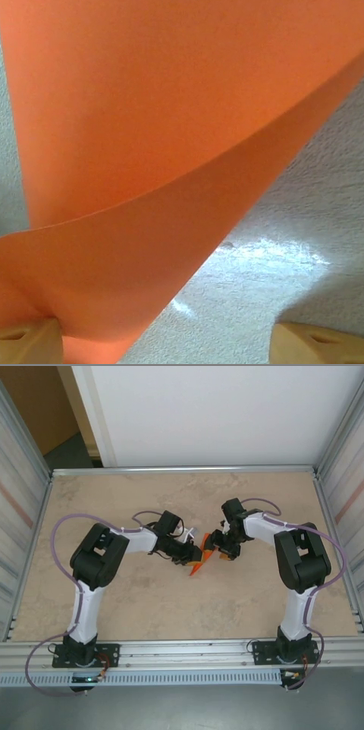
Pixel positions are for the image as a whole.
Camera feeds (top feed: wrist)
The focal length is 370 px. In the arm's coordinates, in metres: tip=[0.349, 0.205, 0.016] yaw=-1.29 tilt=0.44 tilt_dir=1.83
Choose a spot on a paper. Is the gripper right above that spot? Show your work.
Paper: pixel (180, 148)
Going straight down, the gripper lands at: (185, 311)
Offset right in the image ≈ 0.000 m
Offset up in the image ≈ 0.048 m
Image right, in the arm's axes = (cos(yaw), sin(yaw)) = (cos(-1.29), sin(-1.29)) = (0.277, -0.961)
Image up, in the arm's axes = (-sin(yaw), cos(yaw)) = (0.961, 0.277)
Move = offset right × image right + offset up × image up = 0.000 × (0.277, -0.961) + 0.048 × (0.961, 0.277) = (0.046, 0.013) m
Goal = tip + move = (0.349, 0.205) + (0.046, 0.013) = (0.395, 0.218) m
Distance to move = √(0.046² + 0.013²) = 0.048 m
Lined up (within 0.02 m)? 0.048 ≥ 0.02, so no
